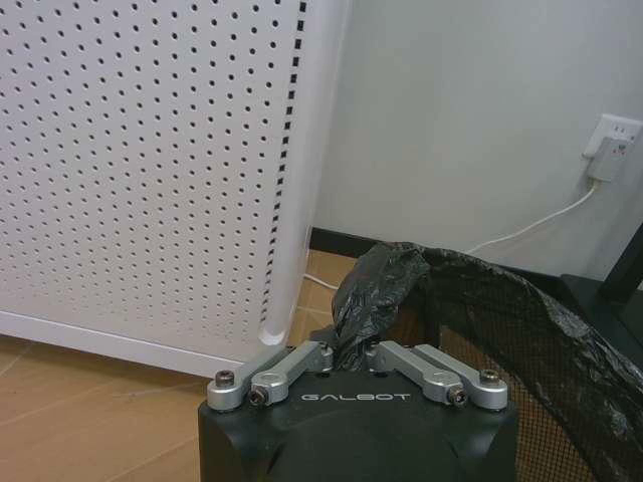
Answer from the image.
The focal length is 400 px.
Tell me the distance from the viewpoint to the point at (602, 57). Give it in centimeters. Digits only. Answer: 73.0
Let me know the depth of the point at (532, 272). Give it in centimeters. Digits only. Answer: 95.9
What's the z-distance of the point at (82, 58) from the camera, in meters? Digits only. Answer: 0.352
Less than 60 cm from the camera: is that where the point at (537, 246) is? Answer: No
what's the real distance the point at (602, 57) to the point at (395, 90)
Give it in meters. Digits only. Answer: 0.382
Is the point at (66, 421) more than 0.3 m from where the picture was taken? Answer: Yes
